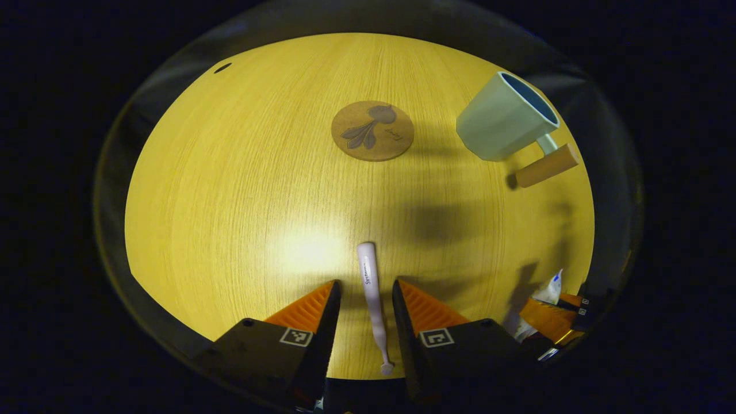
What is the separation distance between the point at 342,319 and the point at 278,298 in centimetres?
7.2

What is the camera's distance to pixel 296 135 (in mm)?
179

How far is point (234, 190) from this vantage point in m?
0.169

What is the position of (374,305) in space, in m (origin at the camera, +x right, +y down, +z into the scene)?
(0.007, 0.099, 0.152)

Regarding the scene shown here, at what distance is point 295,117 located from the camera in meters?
0.182

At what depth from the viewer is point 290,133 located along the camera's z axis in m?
0.179

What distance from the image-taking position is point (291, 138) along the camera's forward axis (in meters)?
0.178

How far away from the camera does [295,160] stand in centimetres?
17.5

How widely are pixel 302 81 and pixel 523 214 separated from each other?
37.4 cm

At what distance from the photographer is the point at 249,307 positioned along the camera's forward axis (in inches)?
6.06

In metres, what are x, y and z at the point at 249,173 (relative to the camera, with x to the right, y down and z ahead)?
(-0.131, -0.048, 0.172)

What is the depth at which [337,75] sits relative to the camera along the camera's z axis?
19.2 centimetres

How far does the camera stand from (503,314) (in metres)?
0.165

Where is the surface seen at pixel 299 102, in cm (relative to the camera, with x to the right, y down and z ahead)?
(-8.6, -15.9, 18.5)
